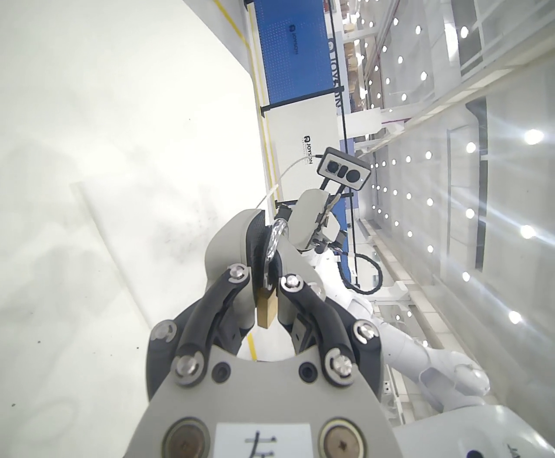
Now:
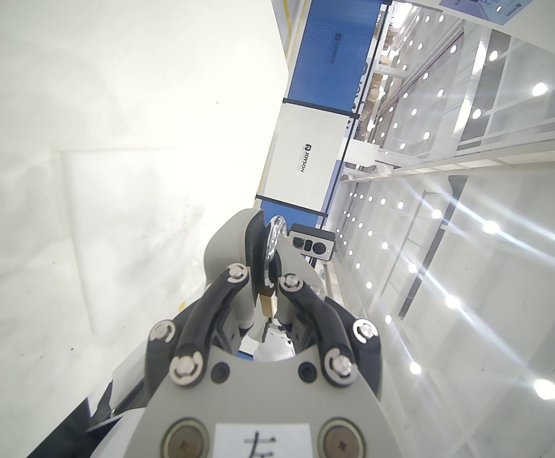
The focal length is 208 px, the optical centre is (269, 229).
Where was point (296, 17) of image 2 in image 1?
[248, 32]
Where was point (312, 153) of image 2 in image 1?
[313, 142]
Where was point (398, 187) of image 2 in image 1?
[418, 138]
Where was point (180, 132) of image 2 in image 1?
[166, 150]
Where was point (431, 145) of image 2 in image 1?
[432, 83]
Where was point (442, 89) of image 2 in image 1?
[419, 26]
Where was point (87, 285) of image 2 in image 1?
[132, 287]
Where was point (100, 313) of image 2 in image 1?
[152, 312]
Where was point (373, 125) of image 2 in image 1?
[366, 91]
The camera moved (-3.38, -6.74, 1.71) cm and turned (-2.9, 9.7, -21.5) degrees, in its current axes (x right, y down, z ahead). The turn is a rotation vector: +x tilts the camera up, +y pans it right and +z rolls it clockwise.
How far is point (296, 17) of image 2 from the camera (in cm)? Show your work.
Match in image 1: (248, 32)
Lens distortion: too large to triangulate
Depth by eye ≈ 246.6 cm
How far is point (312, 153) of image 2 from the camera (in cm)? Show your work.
Match in image 1: (313, 142)
Lens distortion: small
Without the rotation = (313, 142) rotated by (2.9, -9.7, 21.5) degrees = (309, 148)
Disparity in y = 148 − 153 = -5 px, too small to triangulate
Depth by eye ≈ 291.5 cm
